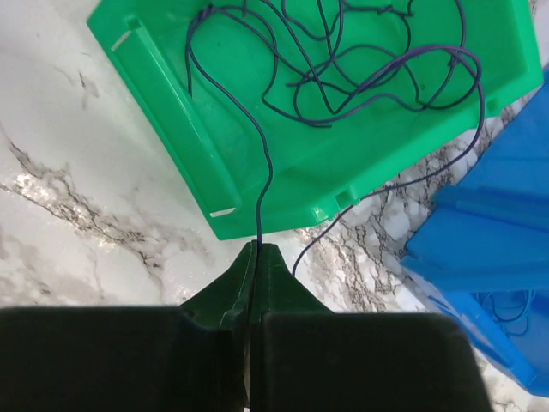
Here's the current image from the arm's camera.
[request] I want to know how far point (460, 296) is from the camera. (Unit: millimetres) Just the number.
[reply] 210
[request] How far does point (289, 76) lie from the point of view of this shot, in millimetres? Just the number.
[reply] 205
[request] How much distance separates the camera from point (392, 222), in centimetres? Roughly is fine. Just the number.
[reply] 25
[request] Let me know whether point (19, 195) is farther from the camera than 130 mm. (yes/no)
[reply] yes
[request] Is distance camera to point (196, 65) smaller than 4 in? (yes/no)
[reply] no
